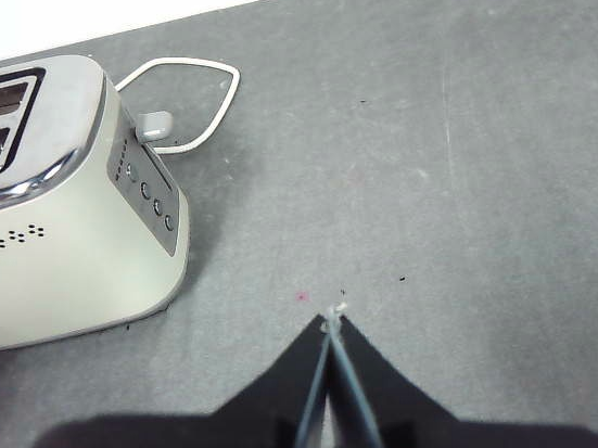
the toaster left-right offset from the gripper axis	left 17.0 cm
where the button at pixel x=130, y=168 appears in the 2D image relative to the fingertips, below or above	above
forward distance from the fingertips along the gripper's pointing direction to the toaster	19.7 cm
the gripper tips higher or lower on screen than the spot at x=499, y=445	higher
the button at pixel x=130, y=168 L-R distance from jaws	left 15.4 cm
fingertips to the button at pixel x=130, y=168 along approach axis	24.2 cm
